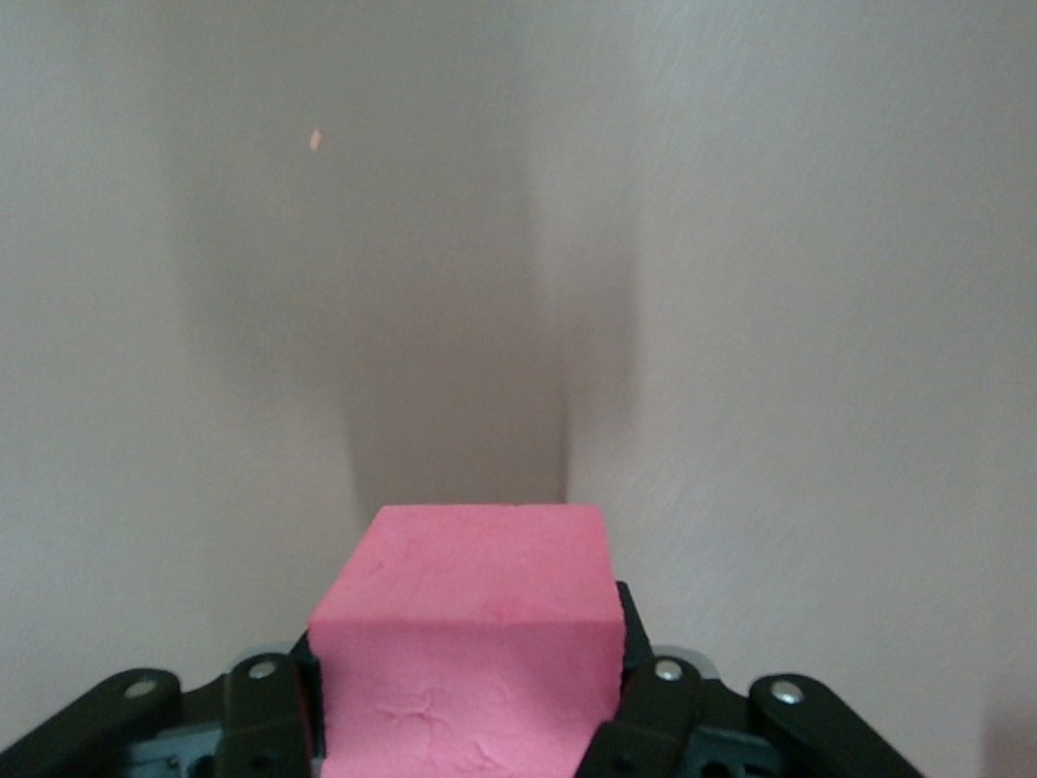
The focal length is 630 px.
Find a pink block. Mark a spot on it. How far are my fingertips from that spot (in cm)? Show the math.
Where the fingertips would meet: at (484, 633), depth ≈ 16.4 cm
Pink block: at (465, 632), depth ≈ 11.4 cm
Forward = object depth - fingertip depth = 11.4 - 16.4 = -5.0 cm
Right of the fingertips ≈ 0.0 cm
Down from the fingertips ≈ -1.9 cm
Distance = √(forward² + right² + down²) = √((-5.0)² + 0.0² + (-1.9)²) = 5.3 cm
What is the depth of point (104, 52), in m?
0.198
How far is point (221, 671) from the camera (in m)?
0.230
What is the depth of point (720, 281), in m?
0.194
